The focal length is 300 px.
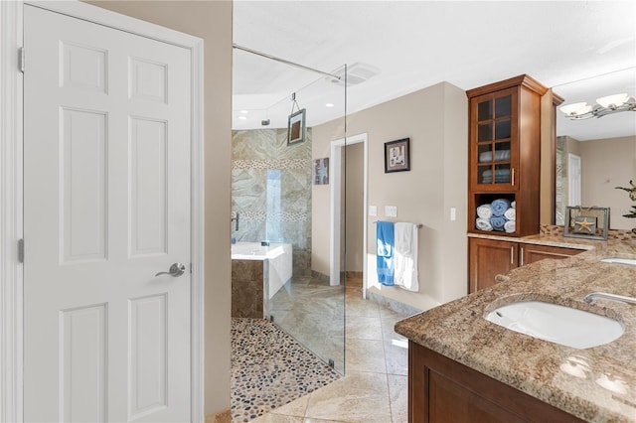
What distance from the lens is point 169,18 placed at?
1.47 m

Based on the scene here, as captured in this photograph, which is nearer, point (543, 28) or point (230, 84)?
point (230, 84)

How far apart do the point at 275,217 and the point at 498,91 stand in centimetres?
246

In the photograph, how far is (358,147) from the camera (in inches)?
190

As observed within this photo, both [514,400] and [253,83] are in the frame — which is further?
[253,83]

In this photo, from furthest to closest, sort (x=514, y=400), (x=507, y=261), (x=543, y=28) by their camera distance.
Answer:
(x=507, y=261) → (x=543, y=28) → (x=514, y=400)

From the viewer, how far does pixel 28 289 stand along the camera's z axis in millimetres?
1201

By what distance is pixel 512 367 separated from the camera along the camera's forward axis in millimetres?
618

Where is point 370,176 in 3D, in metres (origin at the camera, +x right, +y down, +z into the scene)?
(0.62, -0.42, 3.60)

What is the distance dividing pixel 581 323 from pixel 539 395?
620 millimetres

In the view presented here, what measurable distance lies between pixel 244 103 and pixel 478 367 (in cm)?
325

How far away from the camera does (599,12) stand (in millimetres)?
1777

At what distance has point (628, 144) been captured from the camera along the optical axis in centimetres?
233

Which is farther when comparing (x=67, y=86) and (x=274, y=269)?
(x=274, y=269)

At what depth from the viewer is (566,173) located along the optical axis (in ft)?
8.82

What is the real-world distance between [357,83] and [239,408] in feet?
8.99

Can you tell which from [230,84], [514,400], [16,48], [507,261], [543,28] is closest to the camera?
[514,400]

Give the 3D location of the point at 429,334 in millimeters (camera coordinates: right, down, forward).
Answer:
(283, 311, 767)

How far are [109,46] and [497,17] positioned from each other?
212 cm

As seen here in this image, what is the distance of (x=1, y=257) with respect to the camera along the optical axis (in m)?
1.14

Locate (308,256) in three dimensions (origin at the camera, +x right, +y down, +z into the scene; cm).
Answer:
(-9, 45, 301)

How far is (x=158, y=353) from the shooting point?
1.47 meters

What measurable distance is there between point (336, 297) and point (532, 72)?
2614 mm
